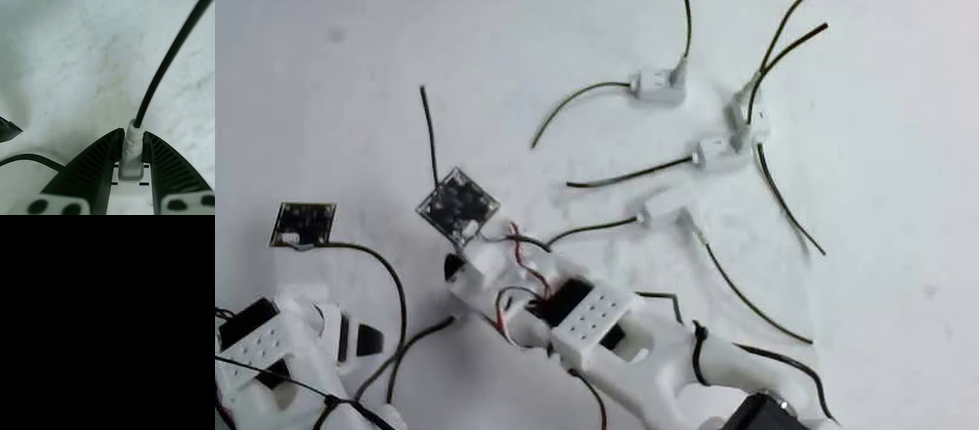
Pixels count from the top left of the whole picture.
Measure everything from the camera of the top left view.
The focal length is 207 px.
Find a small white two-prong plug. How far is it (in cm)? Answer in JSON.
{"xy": [131, 157], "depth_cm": 12.2}
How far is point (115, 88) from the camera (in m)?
0.209
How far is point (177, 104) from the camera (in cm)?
20.3
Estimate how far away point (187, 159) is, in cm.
18.0
